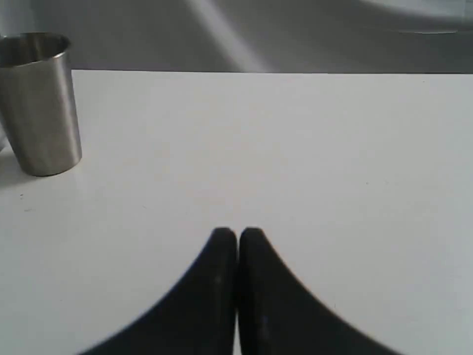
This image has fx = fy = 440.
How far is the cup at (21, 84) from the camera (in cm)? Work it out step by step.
Actual size: about 14.0 cm
Opposite edges: (16, 35), (31, 175)
Size in pixels = sqrt((31 - 16)^2 + (175 - 35)^2) = 141 px
Depth = focal length * actual size / size in pixels = 440 * 14.0 / 141 = 43.7 cm
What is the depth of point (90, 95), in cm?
61.7
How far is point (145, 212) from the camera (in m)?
0.405
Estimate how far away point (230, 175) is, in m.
0.460
